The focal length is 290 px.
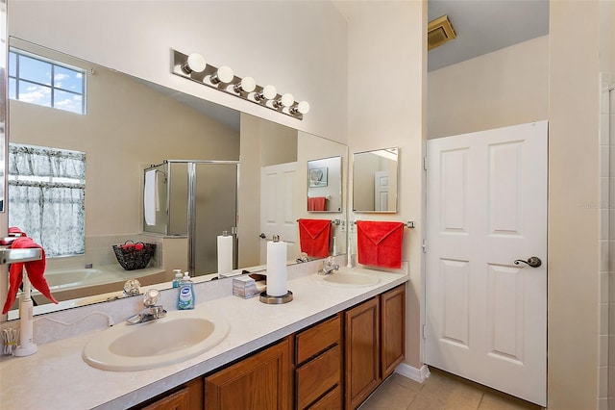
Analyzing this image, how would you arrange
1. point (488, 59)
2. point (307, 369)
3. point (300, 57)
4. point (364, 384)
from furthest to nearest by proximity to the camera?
point (488, 59), point (300, 57), point (364, 384), point (307, 369)

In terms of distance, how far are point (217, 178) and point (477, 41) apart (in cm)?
263

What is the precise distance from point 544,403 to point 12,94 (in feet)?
10.1

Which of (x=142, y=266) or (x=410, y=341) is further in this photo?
(x=410, y=341)

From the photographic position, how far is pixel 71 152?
1154 millimetres

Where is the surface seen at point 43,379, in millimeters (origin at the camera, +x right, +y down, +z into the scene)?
(-742, 490, 817)

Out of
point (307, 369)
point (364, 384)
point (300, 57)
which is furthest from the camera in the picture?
point (300, 57)

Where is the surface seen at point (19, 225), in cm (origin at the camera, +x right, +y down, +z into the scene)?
(-102, 7, 103)

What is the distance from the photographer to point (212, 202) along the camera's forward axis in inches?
64.6

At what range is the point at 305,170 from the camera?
2270 millimetres

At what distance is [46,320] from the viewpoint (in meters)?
1.03

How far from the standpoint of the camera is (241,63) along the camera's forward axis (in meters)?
1.76

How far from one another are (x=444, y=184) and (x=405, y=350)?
1.31 meters

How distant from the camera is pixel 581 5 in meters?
1.67

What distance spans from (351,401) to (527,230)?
1.51 m

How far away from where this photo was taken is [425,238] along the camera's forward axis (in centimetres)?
227

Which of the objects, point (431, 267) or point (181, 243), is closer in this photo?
point (181, 243)

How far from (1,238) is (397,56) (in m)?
2.56

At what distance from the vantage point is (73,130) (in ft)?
3.81

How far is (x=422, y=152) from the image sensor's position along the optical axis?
2.22 m

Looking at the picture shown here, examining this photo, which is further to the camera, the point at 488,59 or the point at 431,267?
the point at 488,59

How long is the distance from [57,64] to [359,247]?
2129 millimetres

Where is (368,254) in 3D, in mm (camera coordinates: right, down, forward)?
(497, 403, 2365)
